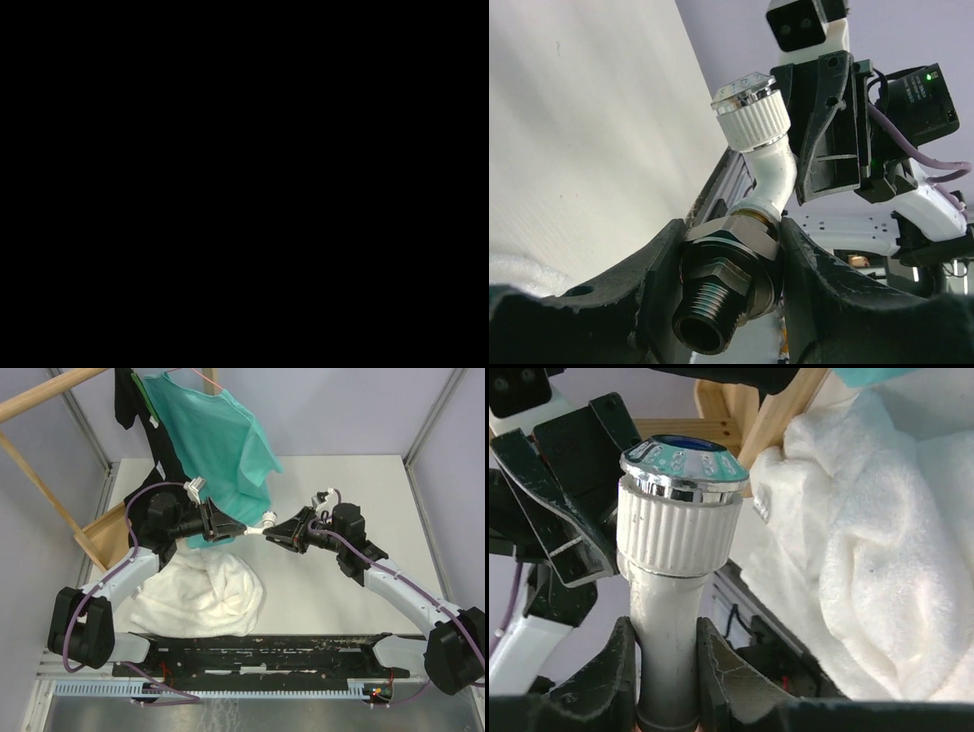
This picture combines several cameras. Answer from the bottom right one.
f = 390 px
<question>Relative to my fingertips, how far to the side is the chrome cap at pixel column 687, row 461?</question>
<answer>0.005 meters right.</answer>
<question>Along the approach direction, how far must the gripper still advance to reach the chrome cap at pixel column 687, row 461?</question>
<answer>Approx. 0.010 meters.</answer>
